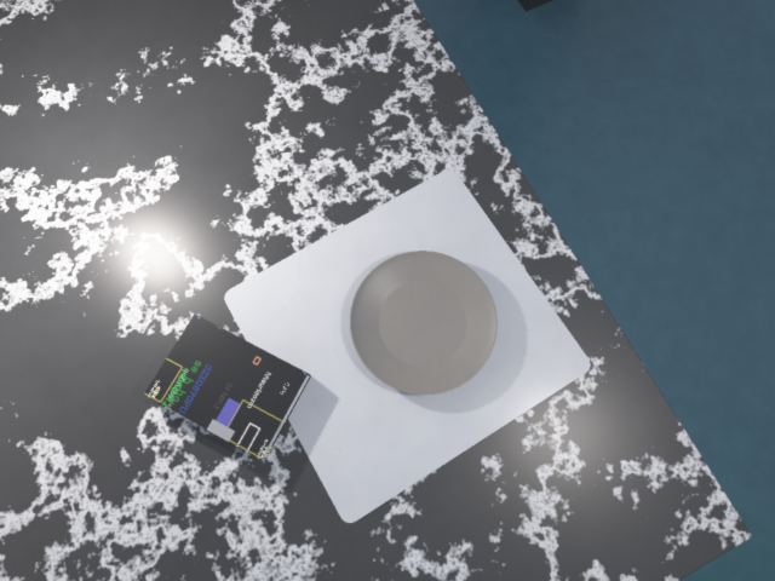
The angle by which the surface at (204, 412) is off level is 0°.
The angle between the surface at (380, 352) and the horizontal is 22°.
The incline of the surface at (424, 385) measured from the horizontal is 26°.
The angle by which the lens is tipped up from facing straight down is 16°.
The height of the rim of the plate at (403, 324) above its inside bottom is 1.9 cm.
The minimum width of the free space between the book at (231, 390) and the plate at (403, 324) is 7.5 cm.
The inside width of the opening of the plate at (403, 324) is 21.7 cm.
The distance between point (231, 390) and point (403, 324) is 26.8 cm.
